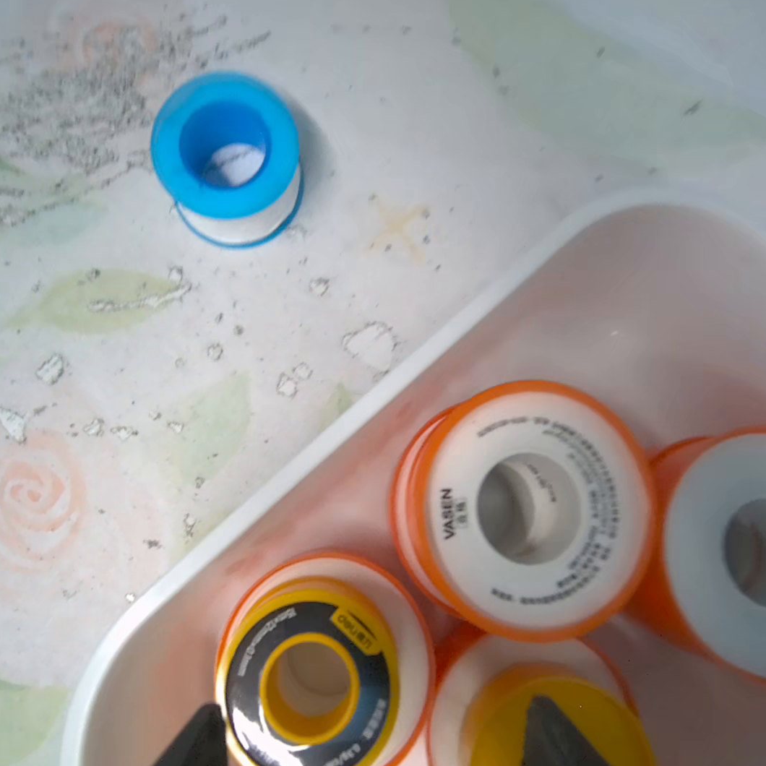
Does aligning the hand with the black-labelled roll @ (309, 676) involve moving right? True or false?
False.
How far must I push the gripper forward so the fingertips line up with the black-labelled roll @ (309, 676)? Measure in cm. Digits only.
4
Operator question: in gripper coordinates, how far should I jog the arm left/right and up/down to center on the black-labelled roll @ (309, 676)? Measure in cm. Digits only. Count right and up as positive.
-2, -4
